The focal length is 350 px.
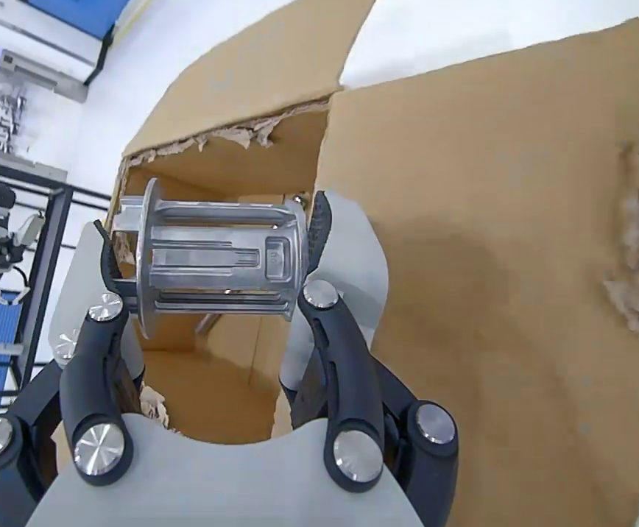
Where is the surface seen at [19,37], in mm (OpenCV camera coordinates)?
(-3253, -2434, 2931)

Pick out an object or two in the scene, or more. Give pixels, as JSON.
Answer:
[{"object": "ribbed metal cylinder", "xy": [216, 266]}]

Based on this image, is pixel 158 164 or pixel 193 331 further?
pixel 193 331

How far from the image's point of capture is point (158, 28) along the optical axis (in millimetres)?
2614

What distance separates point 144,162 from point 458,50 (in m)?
0.321

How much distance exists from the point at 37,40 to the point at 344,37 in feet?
15.811

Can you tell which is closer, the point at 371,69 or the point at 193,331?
the point at 371,69

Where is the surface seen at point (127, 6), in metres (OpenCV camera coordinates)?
(-2.123, -2.835, 3.245)

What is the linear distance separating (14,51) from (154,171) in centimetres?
488.3

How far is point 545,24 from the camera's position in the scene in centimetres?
27.0

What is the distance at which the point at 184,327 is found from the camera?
0.450 metres

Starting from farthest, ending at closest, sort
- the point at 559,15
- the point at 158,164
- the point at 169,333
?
the point at 169,333
the point at 158,164
the point at 559,15

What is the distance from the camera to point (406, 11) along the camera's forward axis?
0.342 m

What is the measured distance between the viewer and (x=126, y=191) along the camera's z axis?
359 millimetres

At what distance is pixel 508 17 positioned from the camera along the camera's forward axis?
286 mm

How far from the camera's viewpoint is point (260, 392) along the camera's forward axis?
1.270 feet

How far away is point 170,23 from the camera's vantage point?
246.0cm

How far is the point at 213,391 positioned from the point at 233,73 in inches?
11.90
